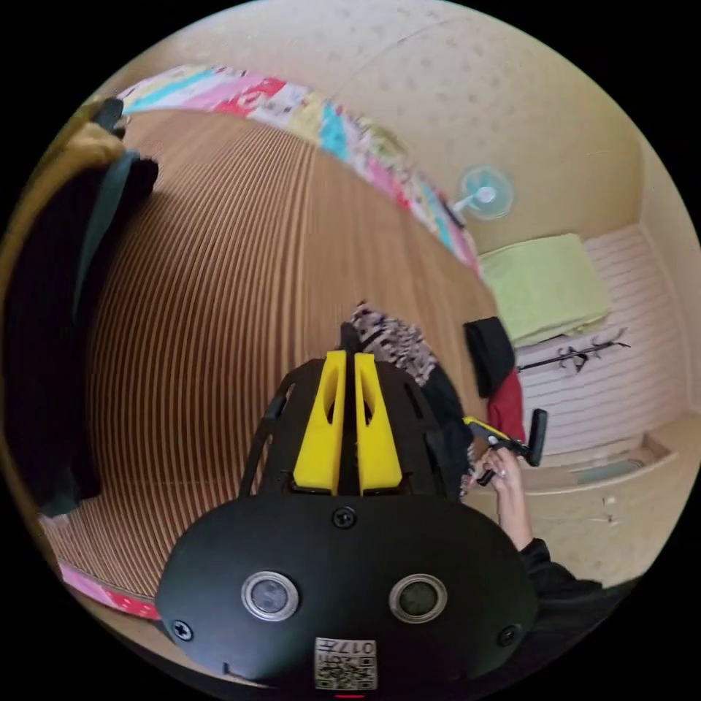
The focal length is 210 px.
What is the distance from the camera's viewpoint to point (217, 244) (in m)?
0.15

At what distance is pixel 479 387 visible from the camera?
450 millimetres

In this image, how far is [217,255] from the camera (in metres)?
0.15

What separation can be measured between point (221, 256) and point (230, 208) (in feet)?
0.23

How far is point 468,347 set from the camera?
47.3 centimetres

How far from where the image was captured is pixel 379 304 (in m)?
0.28

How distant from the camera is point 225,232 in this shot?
0.15m

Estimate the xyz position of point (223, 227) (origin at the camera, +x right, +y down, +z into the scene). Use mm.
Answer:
(-127, -126, 153)

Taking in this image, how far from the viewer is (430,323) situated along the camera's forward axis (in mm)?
368

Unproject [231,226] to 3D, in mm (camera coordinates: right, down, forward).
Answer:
(-121, -129, 159)

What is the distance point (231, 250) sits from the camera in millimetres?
156

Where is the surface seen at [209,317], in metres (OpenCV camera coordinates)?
(-0.113, -0.031, 0.138)

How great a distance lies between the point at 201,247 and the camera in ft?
0.45
